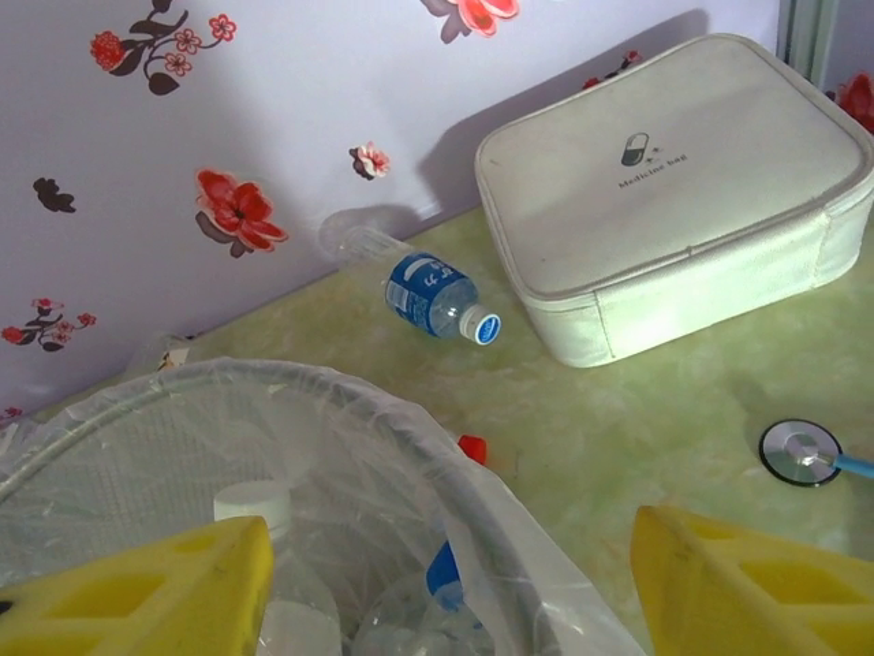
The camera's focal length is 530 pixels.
If this image were projected onto a thin translucent screen, which side of the metal disc would the blue-labelled bottle @ [426, 290] seem to be on, left or right, to someone standing beside the projector?
left

If paint floods the photo upward from the bottom, does the blue-labelled bottle @ [426, 290] stay clear of it longer than the metal disc?
yes

If I crop the image to keep only what lies right of the gripper, will the metal disc still be in the crop?
yes

If you convert top-origin pixel y to y-up coordinates using y' = height - y, which has the larger y', the metal disc or the blue-labelled bottle @ [426, 290]?
the blue-labelled bottle

